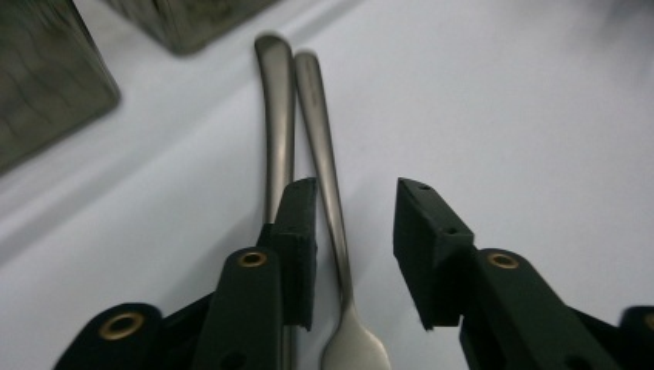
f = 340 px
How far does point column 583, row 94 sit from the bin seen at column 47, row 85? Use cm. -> Approx. 25.8 cm
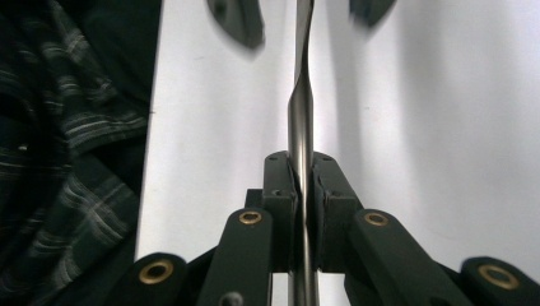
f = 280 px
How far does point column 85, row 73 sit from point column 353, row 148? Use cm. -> Approx. 27.3 cm
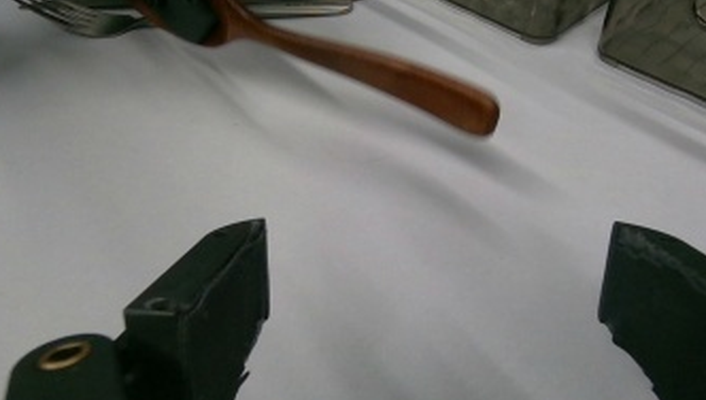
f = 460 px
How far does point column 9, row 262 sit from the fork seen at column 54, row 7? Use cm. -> Approx. 20.3 cm
